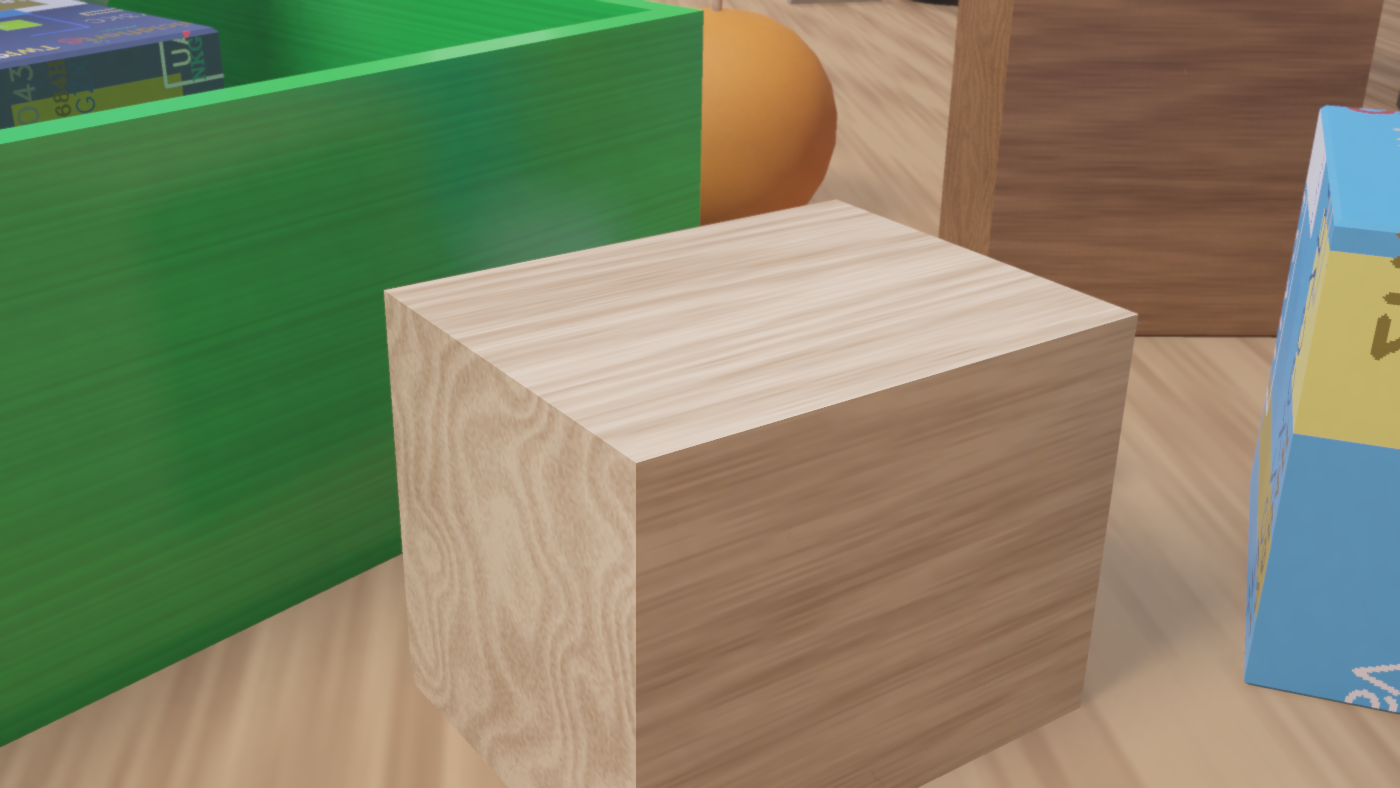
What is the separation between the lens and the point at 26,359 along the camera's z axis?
0.18m

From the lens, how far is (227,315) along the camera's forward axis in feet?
0.65

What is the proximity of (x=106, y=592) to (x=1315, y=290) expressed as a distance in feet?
0.53

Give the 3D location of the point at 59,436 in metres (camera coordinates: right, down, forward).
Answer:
(-0.078, 0.005, 0.183)

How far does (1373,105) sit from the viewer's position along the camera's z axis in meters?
0.53

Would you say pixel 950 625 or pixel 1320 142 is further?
pixel 1320 142

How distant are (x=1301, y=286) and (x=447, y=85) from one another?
0.413ft

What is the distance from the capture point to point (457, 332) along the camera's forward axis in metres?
0.17

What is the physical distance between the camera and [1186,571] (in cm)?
23.4

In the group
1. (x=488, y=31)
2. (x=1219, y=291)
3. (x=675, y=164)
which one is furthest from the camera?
(x=1219, y=291)

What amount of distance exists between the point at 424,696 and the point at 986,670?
0.07 m

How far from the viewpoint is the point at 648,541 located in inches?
5.68

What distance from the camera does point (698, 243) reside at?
19.9 centimetres

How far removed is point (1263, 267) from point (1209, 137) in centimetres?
3.2

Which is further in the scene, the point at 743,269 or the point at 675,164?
the point at 675,164

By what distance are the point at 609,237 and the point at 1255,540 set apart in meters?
0.11

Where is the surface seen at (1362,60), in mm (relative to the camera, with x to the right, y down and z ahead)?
(132, -67, 300)

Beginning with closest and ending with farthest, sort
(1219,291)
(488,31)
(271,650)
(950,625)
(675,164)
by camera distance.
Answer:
1. (950,625)
2. (271,650)
3. (675,164)
4. (488,31)
5. (1219,291)

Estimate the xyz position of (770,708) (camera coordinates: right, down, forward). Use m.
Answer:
(0.008, 0.034, 0.163)

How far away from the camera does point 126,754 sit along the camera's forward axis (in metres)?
0.19

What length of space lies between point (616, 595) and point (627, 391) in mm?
21

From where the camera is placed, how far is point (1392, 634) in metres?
0.20

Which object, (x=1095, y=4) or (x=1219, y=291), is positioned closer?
(x=1095, y=4)
